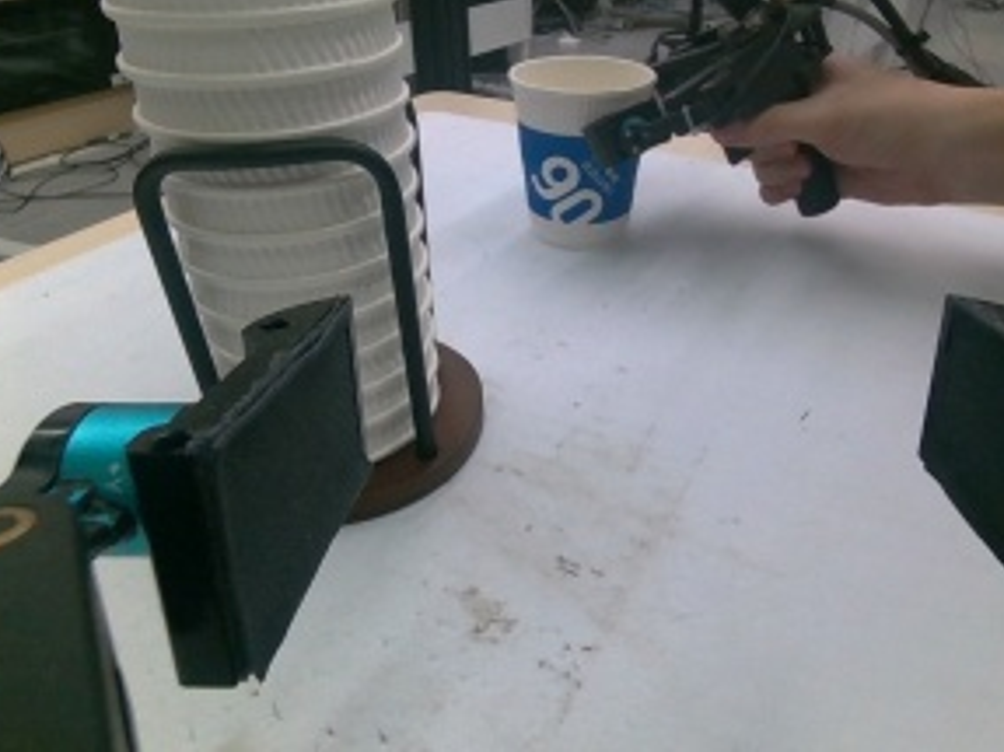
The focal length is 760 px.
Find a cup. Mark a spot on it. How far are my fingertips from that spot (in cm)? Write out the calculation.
Where the fingertips would meet: pixel (642, 382), depth: about 11.4 cm
Cup: pixel (585, 96), depth: about 38.1 cm
Ahead = object depth - fingertip depth = 38.1 - 11.4 = 26.7 cm
Right of the fingertips: about -0.5 cm
Down from the fingertips: about -12.6 cm
Distance = sqrt(ahead^2 + right^2 + down^2) = sqrt(26.7^2 + (-0.5)^2 + (-12.6)^2) = 29.5 cm
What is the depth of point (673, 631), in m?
0.223
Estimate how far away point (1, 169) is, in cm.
93.4
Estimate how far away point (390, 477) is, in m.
0.262
